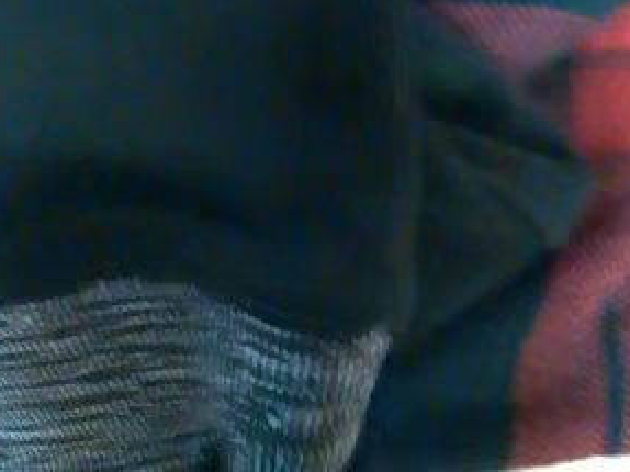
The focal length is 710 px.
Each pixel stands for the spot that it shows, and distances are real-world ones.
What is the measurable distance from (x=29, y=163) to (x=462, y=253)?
0.062 m

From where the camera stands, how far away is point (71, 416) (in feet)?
0.345

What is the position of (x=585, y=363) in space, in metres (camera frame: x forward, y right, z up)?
(0.107, 0.040, -0.019)

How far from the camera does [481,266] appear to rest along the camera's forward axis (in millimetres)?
100

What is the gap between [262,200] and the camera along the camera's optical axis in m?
0.096

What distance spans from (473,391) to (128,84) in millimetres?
66

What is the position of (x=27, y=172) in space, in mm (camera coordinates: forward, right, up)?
(99, -41, 9)

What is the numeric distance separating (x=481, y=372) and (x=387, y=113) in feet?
0.133

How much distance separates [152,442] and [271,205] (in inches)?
1.59

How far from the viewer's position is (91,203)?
0.328ft

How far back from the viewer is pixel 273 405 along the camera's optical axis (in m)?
0.087

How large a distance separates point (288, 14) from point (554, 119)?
4.0 centimetres

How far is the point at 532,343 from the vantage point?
106 millimetres

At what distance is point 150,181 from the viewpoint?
0.324ft

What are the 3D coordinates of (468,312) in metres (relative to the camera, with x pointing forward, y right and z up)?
(0.103, 0.022, -0.011)

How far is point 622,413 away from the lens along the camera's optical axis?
108 millimetres

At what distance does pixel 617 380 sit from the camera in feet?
0.353

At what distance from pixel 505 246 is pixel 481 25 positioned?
0.101ft
